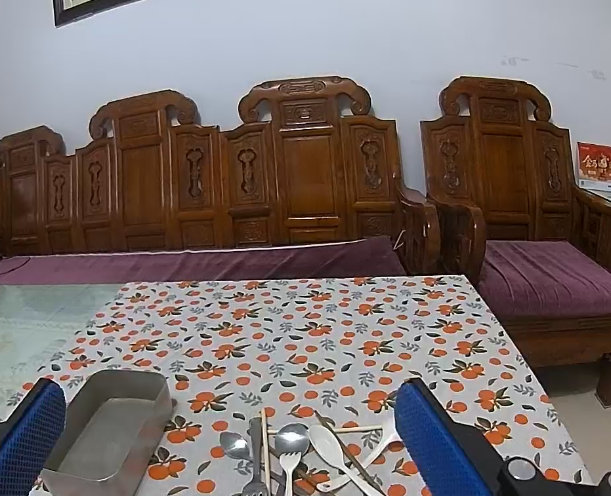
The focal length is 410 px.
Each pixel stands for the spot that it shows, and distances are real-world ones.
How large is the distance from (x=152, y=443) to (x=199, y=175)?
1.308 meters

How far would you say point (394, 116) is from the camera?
1.551 metres

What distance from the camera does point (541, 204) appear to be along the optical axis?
147.2cm

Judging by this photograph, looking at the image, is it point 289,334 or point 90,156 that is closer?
point 289,334

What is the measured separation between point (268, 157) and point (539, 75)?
1262mm

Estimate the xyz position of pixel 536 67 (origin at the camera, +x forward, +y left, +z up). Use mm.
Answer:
(1425, -1038, 780)

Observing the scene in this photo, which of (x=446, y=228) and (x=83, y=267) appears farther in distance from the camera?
(x=83, y=267)

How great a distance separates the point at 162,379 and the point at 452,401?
16.08 inches

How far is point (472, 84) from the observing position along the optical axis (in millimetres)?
1457

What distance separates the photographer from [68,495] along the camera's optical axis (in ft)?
1.095

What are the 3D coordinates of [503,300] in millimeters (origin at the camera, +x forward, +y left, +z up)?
(1006, -548, -132)

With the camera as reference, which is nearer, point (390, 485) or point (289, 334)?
point (390, 485)

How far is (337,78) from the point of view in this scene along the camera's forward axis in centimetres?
150.4

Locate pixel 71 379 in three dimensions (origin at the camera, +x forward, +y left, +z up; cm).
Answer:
(57.4, 38.9, -22.3)

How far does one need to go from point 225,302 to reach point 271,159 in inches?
33.78

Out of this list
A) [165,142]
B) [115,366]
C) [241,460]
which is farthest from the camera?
[165,142]

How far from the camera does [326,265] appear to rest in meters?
1.338

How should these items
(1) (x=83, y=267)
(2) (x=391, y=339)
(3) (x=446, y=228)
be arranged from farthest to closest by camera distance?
1. (1) (x=83, y=267)
2. (3) (x=446, y=228)
3. (2) (x=391, y=339)

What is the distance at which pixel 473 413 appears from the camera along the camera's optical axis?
0.489m

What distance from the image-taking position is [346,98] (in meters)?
1.536

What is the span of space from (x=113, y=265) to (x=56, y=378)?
95.8 cm

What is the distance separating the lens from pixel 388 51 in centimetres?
147.8

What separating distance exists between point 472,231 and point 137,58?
59.09 inches
